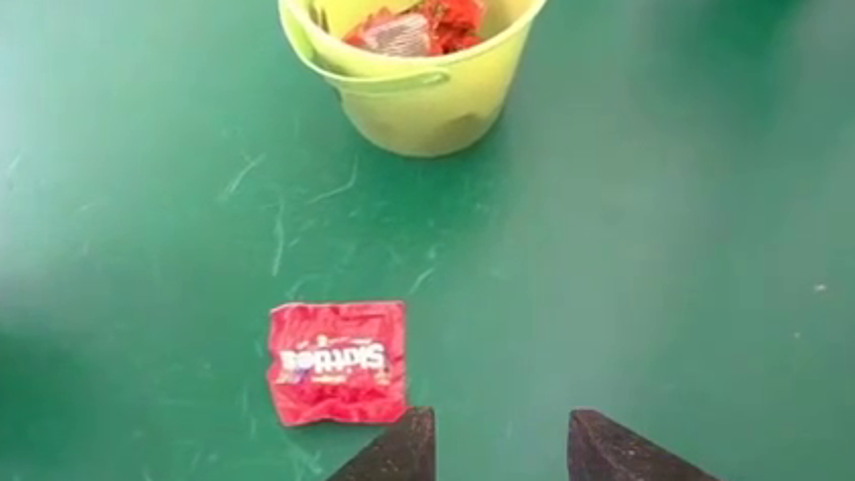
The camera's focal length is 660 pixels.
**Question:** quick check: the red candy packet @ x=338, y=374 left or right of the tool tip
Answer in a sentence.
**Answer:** Relative to my fingers, the red candy packet @ x=338, y=374 is on my left.

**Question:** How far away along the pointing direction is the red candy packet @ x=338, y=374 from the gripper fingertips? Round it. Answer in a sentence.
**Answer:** Ignoring sideways offset, the red candy packet @ x=338, y=374 is ahead of the fingertips along the approach axis by 0.25 m.

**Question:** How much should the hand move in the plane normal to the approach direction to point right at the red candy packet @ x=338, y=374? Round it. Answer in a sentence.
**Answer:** In the end effector's frame, pointing the fingers straight at the red candy packet @ x=338, y=374 calls for a shift of 0.07 m left and 0.10 m down.

